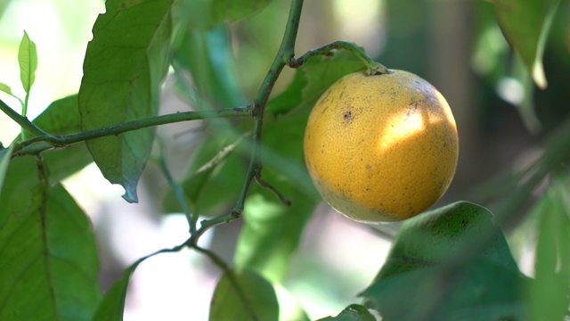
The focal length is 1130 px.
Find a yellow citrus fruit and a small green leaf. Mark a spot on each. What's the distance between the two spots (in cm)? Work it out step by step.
Yellow citrus fruit: pixel (380, 145), depth ≈ 49.6 cm
Small green leaf: pixel (27, 62), depth ≈ 52.2 cm
Offset in the image plane ≈ 16.5 cm
Depth offset = 52.2 − 49.6 = 2.6 cm
Straight-line distance = √(offset in the image plane² + depth offset²) = √(16.5² + 2.6²) = 16.7 cm
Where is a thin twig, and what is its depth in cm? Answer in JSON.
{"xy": [126, 127], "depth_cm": 50.5}
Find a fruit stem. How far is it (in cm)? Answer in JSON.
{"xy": [345, 46], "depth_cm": 52.1}
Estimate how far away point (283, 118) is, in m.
0.630
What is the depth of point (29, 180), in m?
0.602
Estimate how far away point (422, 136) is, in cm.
49.8
